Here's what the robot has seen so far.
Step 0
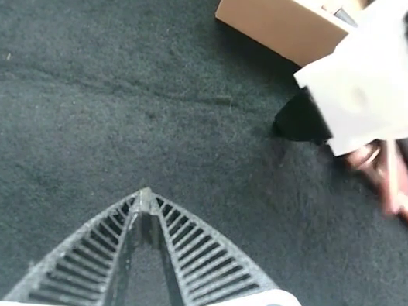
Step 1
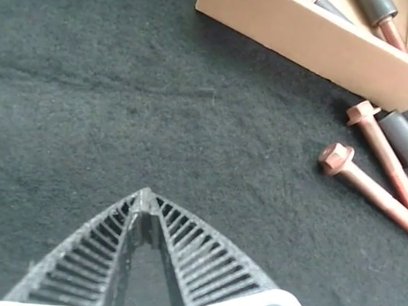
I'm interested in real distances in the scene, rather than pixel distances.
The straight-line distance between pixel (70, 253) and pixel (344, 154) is 6.0 inches.
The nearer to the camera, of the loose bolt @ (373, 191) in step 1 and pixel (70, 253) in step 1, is pixel (70, 253) in step 1.
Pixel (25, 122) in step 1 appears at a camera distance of 6.2 inches.
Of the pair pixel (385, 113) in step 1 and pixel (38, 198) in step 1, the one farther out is pixel (385, 113) in step 1.
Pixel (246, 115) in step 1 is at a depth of 7.7 inches.
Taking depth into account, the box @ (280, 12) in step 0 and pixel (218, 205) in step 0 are 4.0 inches apart.
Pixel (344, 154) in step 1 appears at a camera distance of 7.6 inches.
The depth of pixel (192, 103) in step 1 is 7.4 inches.
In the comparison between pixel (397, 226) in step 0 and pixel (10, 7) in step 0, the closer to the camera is pixel (10, 7) in step 0.
